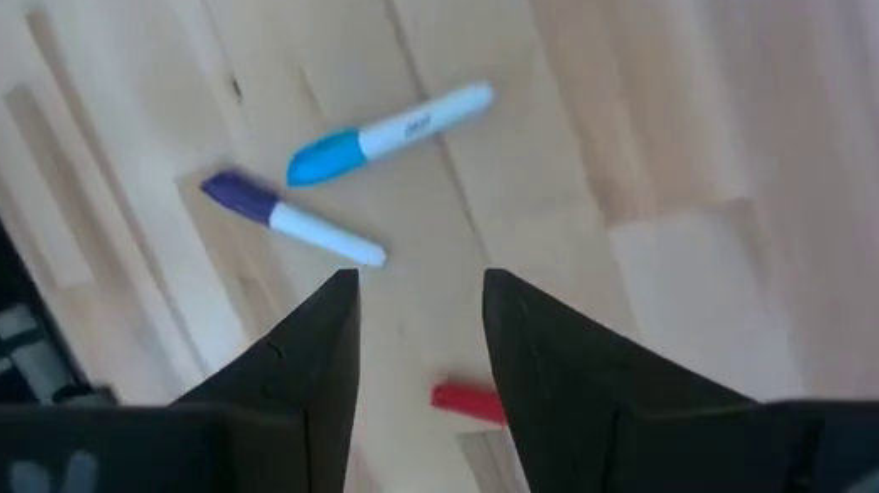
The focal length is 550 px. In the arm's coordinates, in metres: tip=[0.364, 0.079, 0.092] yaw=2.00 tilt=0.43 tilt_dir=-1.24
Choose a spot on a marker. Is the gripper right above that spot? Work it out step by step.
Marker: pixel (354, 147)
Where the gripper would land: (515, 165)
Offset right in the picture ≈ -0.058 m
Offset up in the picture ≈ 0.003 m
Picture right, in the arm's axes = (cos(yaw), sin(yaw)) = (cos(2.00), sin(2.00)) = (-0.416, 0.909)
Picture up, in the arm's axes = (-sin(yaw), cos(yaw)) = (-0.909, -0.416)
Move = offset right × picture right + offset up × picture up = -0.058 × (-0.416, 0.909) + 0.003 × (-0.909, -0.416) = (0.021, -0.054) m
Target = tip + move = (0.364, 0.079) + (0.021, -0.054) = (0.385, 0.025) m
Distance to move = √(0.021² + (-0.054)²) = 0.058 m
Lined up (within 0.02 m)? 0.058 ≥ 0.02, so no
